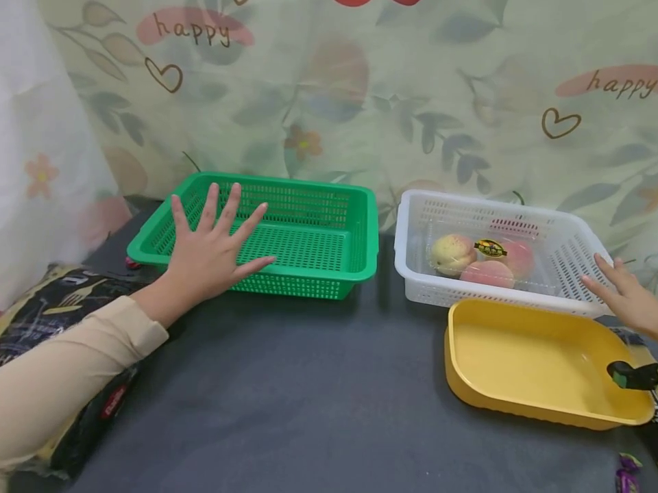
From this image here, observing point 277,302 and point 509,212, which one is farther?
point 509,212

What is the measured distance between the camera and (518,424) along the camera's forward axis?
0.42 meters

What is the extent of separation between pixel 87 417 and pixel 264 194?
45.7cm

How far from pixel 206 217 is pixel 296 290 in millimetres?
170

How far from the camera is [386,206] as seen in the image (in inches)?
27.02

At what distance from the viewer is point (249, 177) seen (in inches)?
25.74

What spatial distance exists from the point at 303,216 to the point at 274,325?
266 mm

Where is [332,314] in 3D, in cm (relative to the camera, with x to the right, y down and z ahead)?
(0.5, 12.1, 54.9)

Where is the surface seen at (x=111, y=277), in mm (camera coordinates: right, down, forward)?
(-321, 51, 525)

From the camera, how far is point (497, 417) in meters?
0.43

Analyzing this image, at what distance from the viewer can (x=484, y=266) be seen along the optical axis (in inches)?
21.15

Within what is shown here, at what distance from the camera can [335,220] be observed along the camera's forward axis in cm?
69.5

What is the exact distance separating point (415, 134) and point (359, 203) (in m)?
0.17

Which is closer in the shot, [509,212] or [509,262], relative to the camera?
[509,262]

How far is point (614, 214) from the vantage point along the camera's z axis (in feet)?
1.98

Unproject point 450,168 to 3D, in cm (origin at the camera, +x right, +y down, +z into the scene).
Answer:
(22.6, -16.2, 62.1)

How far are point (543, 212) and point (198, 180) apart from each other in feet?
2.14

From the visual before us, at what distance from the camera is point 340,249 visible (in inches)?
25.99

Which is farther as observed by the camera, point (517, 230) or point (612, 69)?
point (517, 230)

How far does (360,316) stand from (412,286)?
0.10 meters

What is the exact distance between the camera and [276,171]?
2.170 ft
